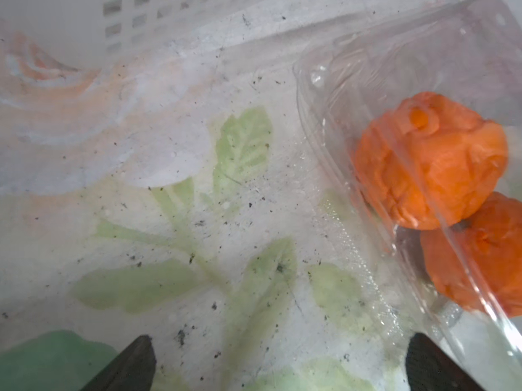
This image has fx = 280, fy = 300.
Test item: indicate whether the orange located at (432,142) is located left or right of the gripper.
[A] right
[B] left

A

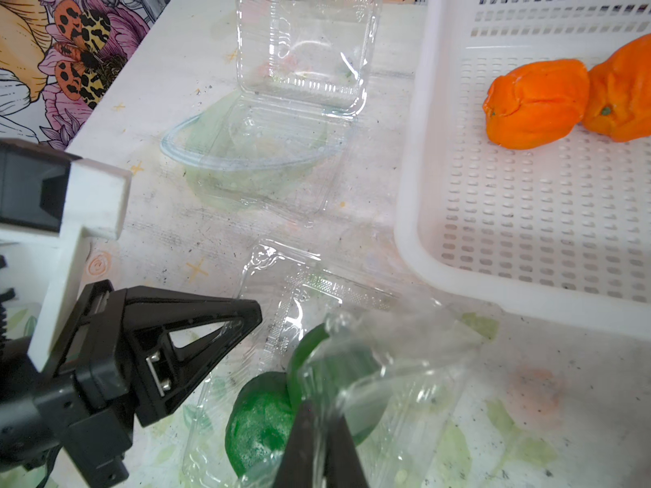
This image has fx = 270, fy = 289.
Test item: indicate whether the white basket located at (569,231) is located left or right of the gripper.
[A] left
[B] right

B

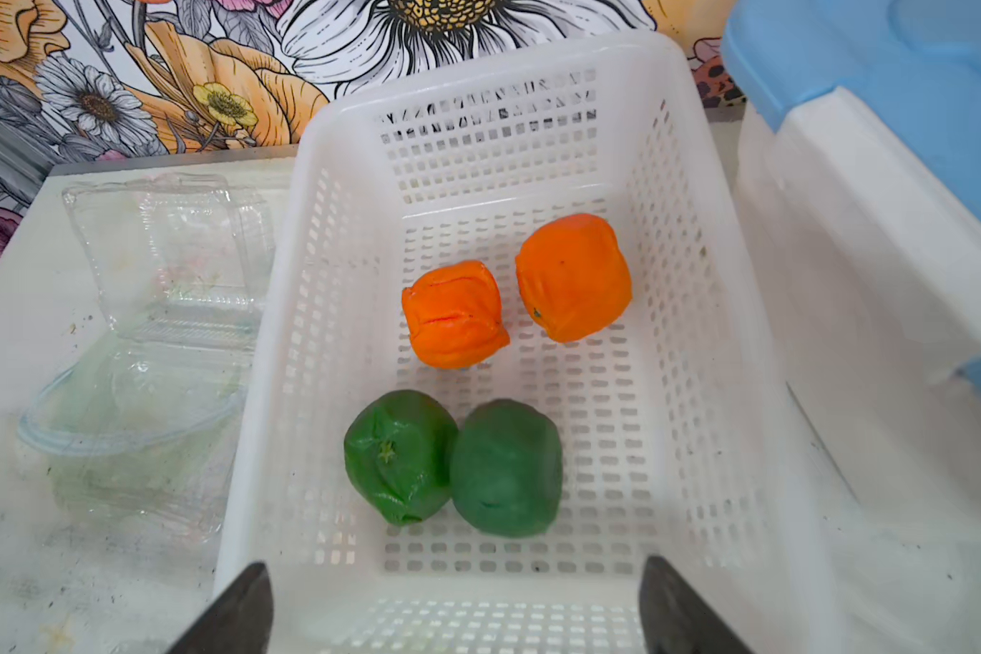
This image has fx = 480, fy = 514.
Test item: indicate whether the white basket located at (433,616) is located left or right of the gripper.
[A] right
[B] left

B

